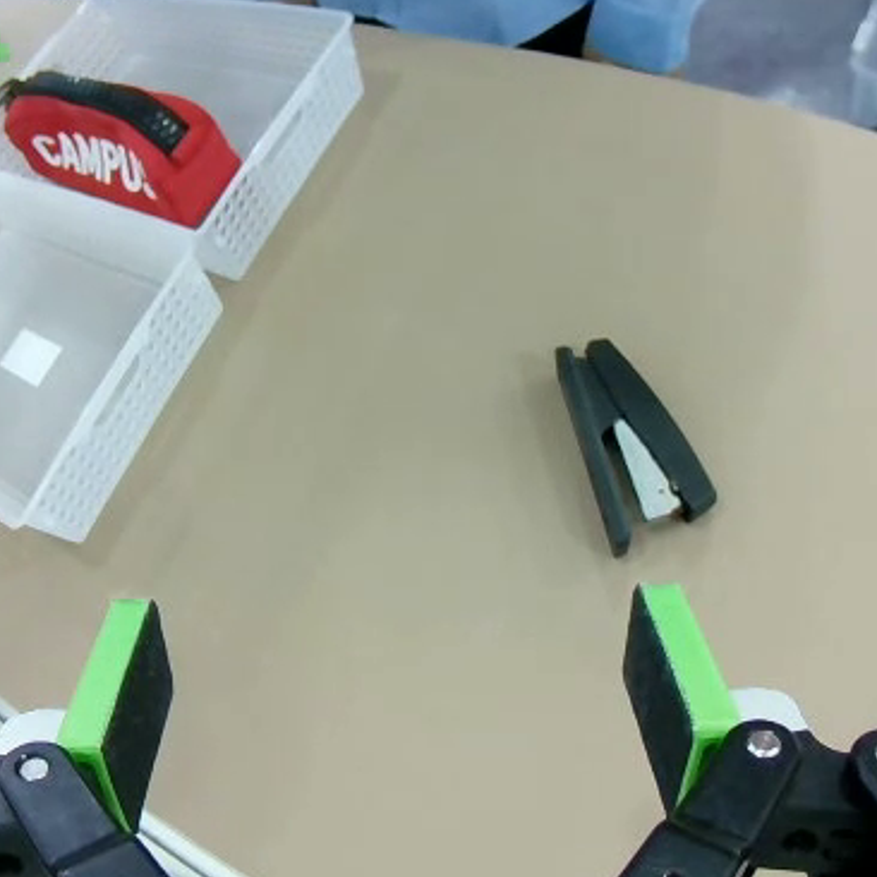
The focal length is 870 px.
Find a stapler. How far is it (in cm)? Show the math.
Pixel: (619, 420)
Endpoints: (584, 453), (675, 425)
Span in pixels = √((675 − 584)² + (453 − 425)²) = 95 px
Physical span ≈ 5.3 cm
Depth = focal length × physical span / span in pixels = 870 × 5.3 / 95 = 48.5 cm
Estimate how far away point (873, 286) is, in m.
0.480
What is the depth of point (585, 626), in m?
0.443
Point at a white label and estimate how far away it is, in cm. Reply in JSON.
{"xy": [29, 360], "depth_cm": 63.4}
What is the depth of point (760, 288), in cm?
50.3
